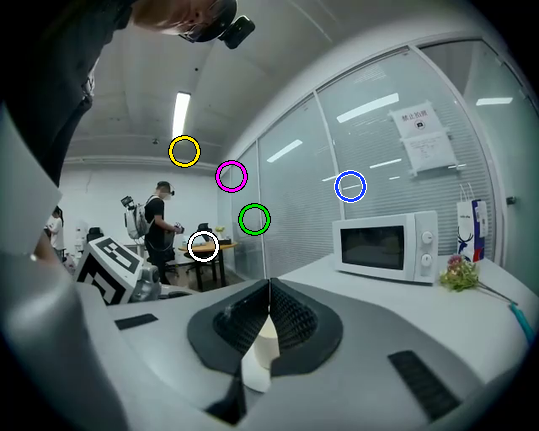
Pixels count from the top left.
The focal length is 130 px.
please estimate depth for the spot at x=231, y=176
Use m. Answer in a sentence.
The distance between the lens and the spot at x=231, y=176 is 2.52 m.
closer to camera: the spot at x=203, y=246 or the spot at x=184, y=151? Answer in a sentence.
Of the spot at x=203, y=246 and the spot at x=184, y=151, the shallower in depth is the spot at x=203, y=246.
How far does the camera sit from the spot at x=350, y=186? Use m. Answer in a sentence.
Looking through the camera, the spot at x=350, y=186 is about 0.81 m away.
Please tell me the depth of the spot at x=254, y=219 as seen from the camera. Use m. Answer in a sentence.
Relative to the camera, the spot at x=254, y=219 sits at a depth of 1.81 m.
